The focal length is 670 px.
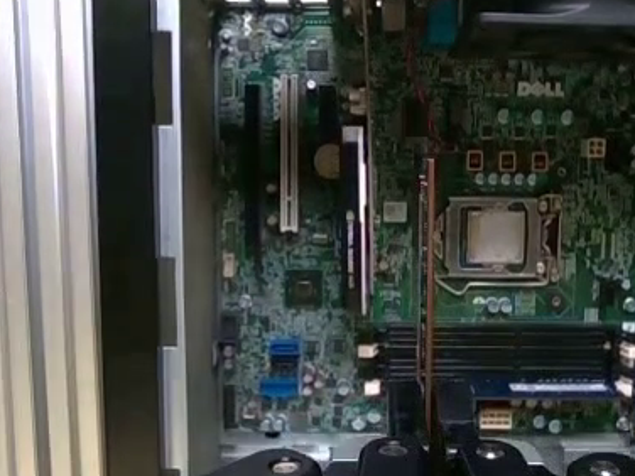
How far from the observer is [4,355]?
1.376 feet

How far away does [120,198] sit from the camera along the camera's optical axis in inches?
9.07

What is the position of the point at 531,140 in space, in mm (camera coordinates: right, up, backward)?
(121, 55, -369)

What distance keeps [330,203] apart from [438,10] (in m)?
0.121

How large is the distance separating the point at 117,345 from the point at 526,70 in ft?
0.855

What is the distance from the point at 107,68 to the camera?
22.5 cm

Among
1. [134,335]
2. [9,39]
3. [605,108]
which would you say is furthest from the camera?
[9,39]

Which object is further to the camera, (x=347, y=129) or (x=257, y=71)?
(x=257, y=71)

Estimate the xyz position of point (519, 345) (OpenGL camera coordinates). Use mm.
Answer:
(116, -62, -378)

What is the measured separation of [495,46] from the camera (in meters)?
0.284

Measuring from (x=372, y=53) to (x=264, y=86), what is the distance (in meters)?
0.063

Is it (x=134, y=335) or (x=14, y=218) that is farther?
(x=14, y=218)

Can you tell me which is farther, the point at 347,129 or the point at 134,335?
the point at 347,129

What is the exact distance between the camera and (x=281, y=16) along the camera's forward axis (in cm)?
37.1

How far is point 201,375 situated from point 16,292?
13.6 centimetres

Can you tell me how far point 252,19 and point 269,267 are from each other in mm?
140

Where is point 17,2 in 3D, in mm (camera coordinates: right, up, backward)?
(-171, 135, -392)

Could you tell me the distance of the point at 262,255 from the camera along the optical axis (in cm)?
38.5

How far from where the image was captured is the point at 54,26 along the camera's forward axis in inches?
15.42

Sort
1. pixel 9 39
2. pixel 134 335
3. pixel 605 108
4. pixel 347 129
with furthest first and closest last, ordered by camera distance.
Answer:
1. pixel 9 39
2. pixel 605 108
3. pixel 347 129
4. pixel 134 335

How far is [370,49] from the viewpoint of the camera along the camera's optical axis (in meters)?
0.369

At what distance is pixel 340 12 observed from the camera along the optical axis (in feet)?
1.170

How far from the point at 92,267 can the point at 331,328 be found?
0.147m
